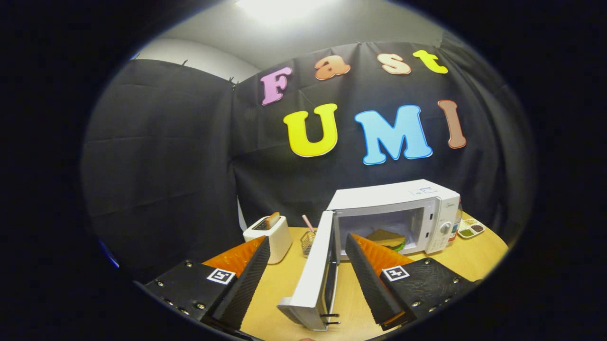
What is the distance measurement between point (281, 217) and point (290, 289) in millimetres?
351

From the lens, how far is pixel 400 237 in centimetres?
38.8

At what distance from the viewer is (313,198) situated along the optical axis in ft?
2.761

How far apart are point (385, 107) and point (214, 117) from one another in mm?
1027

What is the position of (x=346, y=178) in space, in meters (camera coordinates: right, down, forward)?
(0.194, 0.013, 0.767)

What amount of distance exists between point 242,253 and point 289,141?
32.11 inches

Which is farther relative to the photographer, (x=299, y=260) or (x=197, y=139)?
(x=197, y=139)

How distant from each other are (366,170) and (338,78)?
2.063ft

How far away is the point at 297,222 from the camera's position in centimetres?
89.2

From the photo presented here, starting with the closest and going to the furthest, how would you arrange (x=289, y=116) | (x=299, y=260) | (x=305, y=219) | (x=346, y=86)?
1. (x=299, y=260)
2. (x=305, y=219)
3. (x=346, y=86)
4. (x=289, y=116)

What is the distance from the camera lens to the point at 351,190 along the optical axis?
599mm

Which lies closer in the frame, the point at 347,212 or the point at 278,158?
the point at 347,212

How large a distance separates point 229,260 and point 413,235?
0.537 metres

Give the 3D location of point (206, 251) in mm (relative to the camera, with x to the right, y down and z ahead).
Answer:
(-592, 504, 659)

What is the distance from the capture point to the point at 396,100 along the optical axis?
0.601m

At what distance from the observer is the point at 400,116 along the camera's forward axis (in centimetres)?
60.7

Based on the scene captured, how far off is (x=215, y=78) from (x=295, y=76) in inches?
24.43

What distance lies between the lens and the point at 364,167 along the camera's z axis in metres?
0.724

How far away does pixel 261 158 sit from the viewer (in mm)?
926

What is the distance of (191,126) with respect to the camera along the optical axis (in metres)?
0.667

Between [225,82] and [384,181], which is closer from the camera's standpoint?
[384,181]

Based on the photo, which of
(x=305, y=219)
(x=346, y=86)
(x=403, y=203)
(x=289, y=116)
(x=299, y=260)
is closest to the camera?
(x=403, y=203)

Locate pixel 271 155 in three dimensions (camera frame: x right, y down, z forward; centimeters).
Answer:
(-21.5, -14.7, 90.3)
